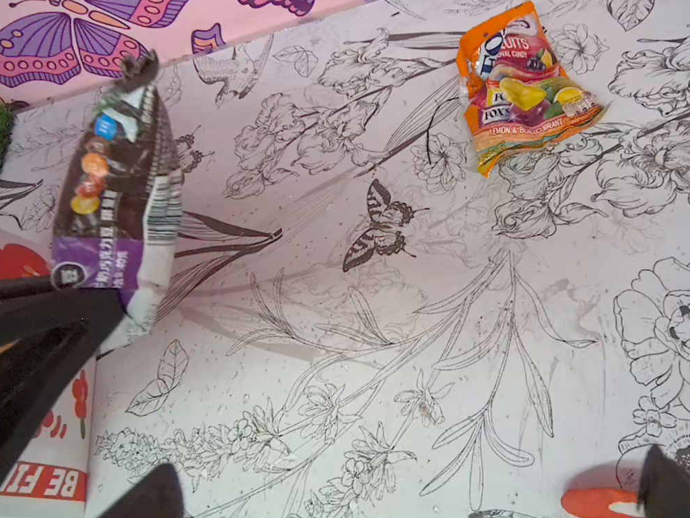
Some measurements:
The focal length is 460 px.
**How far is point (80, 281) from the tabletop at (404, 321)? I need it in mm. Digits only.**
245

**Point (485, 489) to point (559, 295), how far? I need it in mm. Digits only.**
141

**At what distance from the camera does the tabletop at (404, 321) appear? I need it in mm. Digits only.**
385

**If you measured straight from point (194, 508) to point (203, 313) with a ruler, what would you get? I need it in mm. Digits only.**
148

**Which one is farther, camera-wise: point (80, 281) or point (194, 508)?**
point (194, 508)

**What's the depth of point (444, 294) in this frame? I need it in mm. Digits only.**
381

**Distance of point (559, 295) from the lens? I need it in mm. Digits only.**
347

